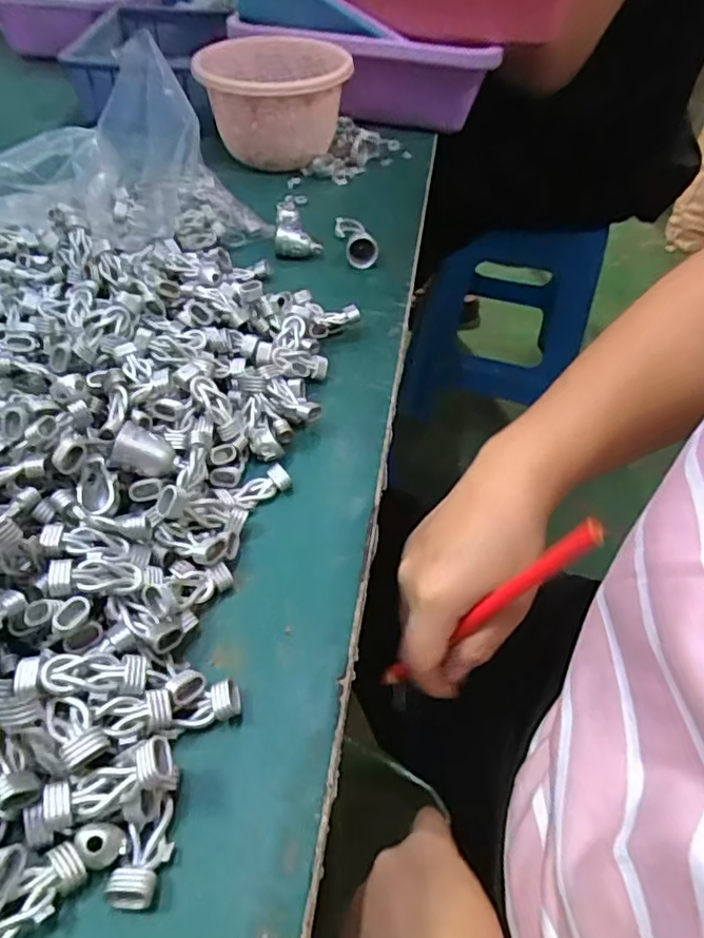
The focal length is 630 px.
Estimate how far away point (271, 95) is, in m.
0.584
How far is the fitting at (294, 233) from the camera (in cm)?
51.9
